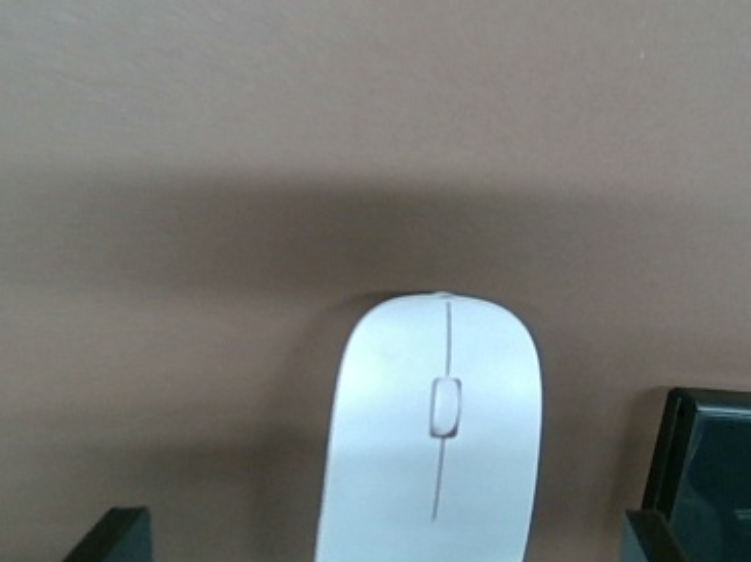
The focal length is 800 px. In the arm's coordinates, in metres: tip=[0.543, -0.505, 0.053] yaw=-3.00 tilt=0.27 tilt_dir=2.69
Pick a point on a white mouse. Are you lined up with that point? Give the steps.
White mouse: at (431, 507)
Where the gripper would land: (361, 436)
Error right in the image ≈ 0.017 m
Error up in the image ≈ -0.022 m
Image right, in the arm's axes = (cos(yaw), sin(yaw)) = (cos(-3.00), sin(-3.00)) = (-0.990, -0.141)
Image up, in the arm's axes = (-sin(yaw), cos(yaw)) = (0.141, -0.990)
Move = error right × image right + error up × image up = 0.017 × (-0.990, -0.141) + (-0.022) × (0.141, -0.990) = (-0.020, 0.019) m
Target = tip + move = (0.543, -0.505) + (-0.020, 0.019) = (0.523, -0.486) m
Length of the move = √((-0.020)² + 0.019²) = 0.028 m
Lined up (within 0.02 m)? 0.028 ≥ 0.02, so no
